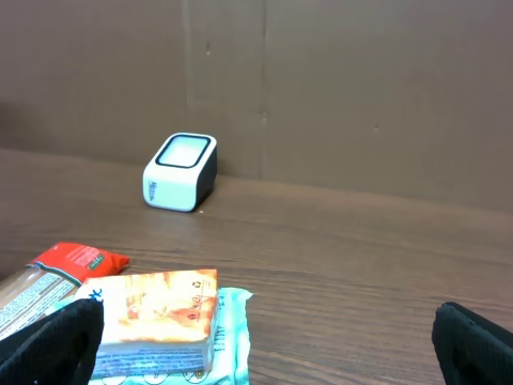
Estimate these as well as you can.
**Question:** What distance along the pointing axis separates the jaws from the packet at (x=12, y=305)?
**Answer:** About 6.3 in.

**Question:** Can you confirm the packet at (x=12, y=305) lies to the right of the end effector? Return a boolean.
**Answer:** False

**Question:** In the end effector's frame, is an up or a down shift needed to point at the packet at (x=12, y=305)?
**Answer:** Down.

